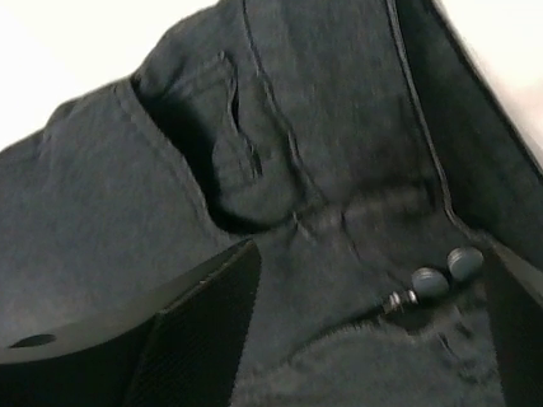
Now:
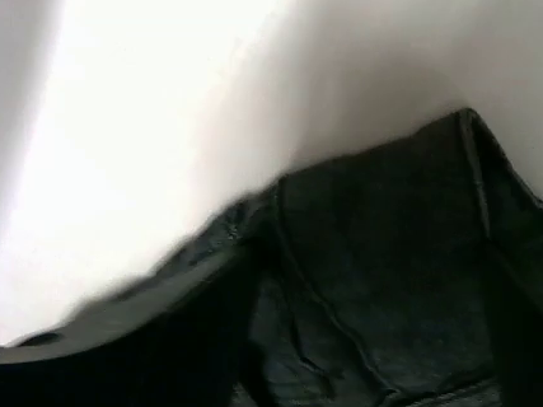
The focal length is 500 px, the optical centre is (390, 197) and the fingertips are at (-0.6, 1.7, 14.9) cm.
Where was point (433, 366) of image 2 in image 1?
[347, 169]
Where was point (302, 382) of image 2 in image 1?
[237, 157]
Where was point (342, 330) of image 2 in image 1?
[277, 116]
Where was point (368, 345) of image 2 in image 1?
[297, 137]
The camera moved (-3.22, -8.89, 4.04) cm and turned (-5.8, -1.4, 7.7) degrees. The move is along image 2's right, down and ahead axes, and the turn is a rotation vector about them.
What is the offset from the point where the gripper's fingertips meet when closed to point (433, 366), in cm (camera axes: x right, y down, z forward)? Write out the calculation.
In image 1: (347, 169)
Lens distortion: small
Without the rotation = (347, 169) rotated by (5.8, 1.4, -7.7) degrees = (352, 123)
Parallax in y = 123 - 366 = -243 px
Pixels from centre = 123 - 197 = -74 px
Depth = (focal length · move down - pixels from centre · move ahead) / parallax = (500 · (-8.89) - (-74) · 4.04) / (-243) = (-4445 - (-298.96)) / (-243) = -4146.04 / (-243) = 17.1 cm
Right of the camera = (x - centre x) · depth / focal length = (433 - 390) · 17.1 / 500 = 1.5 cm
Down from the camera = (y - centre y) · depth / focal length = (366 - 197) · 17.1 / 500 = 5.8 cm
Offset = (right, down, depth) - fingertips = (1.5, 5.8, 17.1) - (-0.6, 1.7, 14.9) = (2.1, 4.1, 2.2) cm
If I closed now, would that point be between the fingertips? no
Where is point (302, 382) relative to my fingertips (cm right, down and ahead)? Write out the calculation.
In image 1: (237, 157)
Lens distortion: small
Without the rotation = (237, 157) rotated by (5.8, 1.4, -7.7) degrees = (241, 126)
Parallax in y = 126 - 382 = -256 px
Pixels from centre = 126 - 197 = -71 px
Depth = (focal length · move down - pixels from centre · move ahead) / parallax = (500 · (-8.89) - (-71) · 4.04) / (-256) = (-4445 - (-286.84)) / (-256) = -4158.16 / (-256) = 16.2 cm
Right of the camera = (x - centre x) · depth / focal length = (302 - 390) · 16.2 / 500 = -2.9 cm
Down from the camera = (y - centre y) · depth / focal length = (382 - 197) · 16.2 / 500 = 6.0 cm
Offset = (right, down, depth) - fingertips = (-2.9, 6.0, 16.2) - (-0.6, 1.7, 14.9) = (-2.3, 4.3, 1.3) cm
If I closed now, would that point be between the fingertips? no
